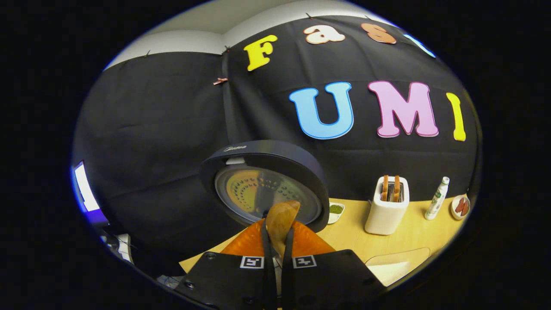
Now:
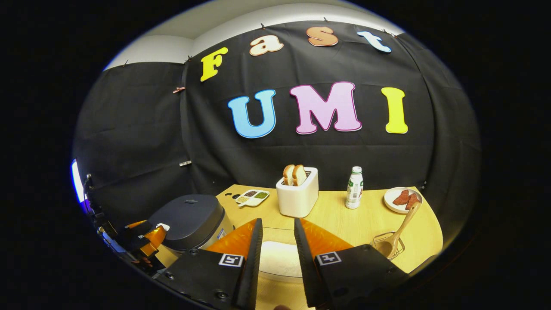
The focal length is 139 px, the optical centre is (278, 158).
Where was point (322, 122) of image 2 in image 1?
[405, 124]
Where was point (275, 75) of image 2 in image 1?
[346, 67]
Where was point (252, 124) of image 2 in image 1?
[323, 122]
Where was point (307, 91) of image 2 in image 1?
[387, 87]
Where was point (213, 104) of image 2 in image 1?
[269, 97]
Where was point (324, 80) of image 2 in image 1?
[400, 78]
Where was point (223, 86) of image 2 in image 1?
[281, 75]
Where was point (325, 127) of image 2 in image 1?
[408, 131]
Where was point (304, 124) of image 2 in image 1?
[386, 126]
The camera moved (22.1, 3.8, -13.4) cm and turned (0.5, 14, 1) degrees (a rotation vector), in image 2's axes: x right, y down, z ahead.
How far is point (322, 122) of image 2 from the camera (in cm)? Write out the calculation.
In image 1: (405, 124)
Lens distortion: too large to triangulate
Estimated depth ~ 70.3 cm
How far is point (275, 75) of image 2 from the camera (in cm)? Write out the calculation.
In image 1: (346, 67)
Lens distortion: too large to triangulate
Estimated depth ~ 69.4 cm
